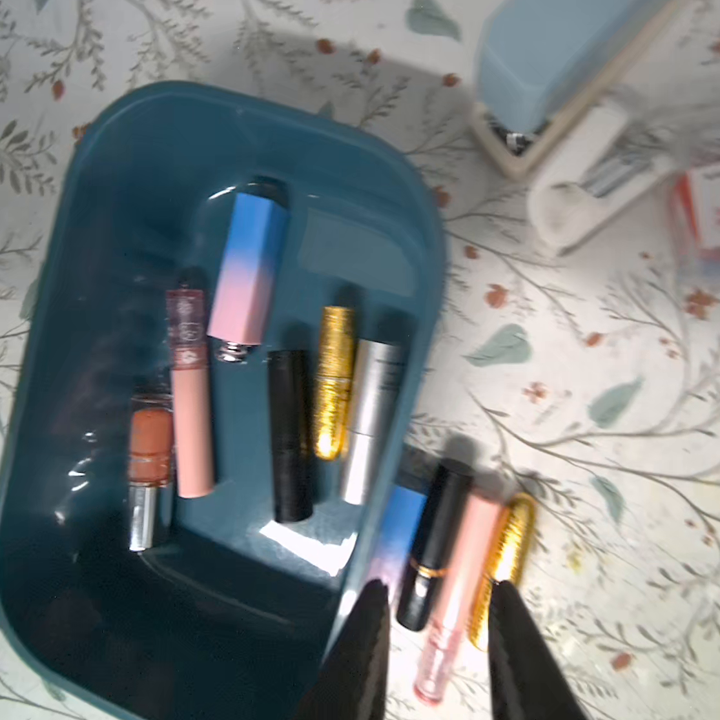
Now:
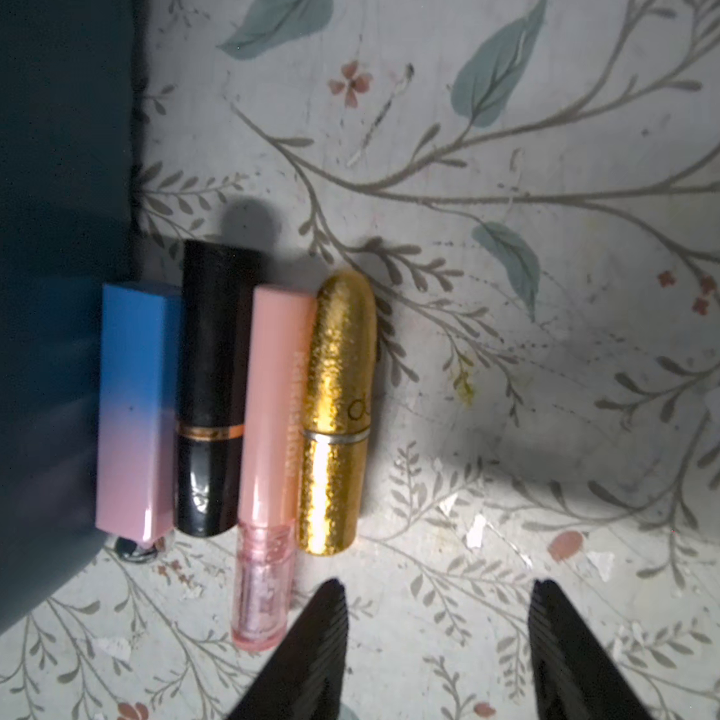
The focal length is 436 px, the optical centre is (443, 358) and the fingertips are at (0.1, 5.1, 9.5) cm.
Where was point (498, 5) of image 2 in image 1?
[617, 374]
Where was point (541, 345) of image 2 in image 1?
[620, 545]
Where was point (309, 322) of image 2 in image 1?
[498, 520]
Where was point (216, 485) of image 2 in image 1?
[426, 601]
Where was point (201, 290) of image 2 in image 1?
[442, 493]
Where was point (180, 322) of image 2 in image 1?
[425, 506]
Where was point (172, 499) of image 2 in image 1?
[396, 605]
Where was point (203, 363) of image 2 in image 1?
[435, 531]
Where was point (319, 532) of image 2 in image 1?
[483, 635]
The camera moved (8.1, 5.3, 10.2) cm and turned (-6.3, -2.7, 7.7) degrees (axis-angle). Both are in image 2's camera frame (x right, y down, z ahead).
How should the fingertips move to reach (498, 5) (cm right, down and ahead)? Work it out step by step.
Match in image 1: (617, 374)
Lens distortion: small, but non-square pixels can throw off triangulation
Estimated depth ≈ 10.8 cm
Right of the camera ≈ 1.4 cm
Down from the camera ≈ -8.2 cm
From the fingertips = (right, down, depth) - fingertips = (1.4, -8.2, 10.8) - (0.1, 5.1, 9.5) = (1.3, -13.3, 1.3) cm
Between the fingers? no
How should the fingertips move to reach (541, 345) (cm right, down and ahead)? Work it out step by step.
Match in image 1: (620, 545)
Lens distortion: small, but non-square pixels can throw off triangulation
Estimated depth ≈ 11.9 cm
Right of the camera = (x - centre x) · depth / focal length = (541 - 443) · 11.9 / 436 = 2.7 cm
Down from the camera = (y - centre y) · depth / focal length = (345 - 358) · 11.9 / 436 = -0.4 cm
From the fingertips = (right, down, depth) - fingertips = (2.7, -0.4, 11.9) - (0.1, 5.1, 9.5) = (2.6, -5.5, 2.4) cm
Between the fingers? no
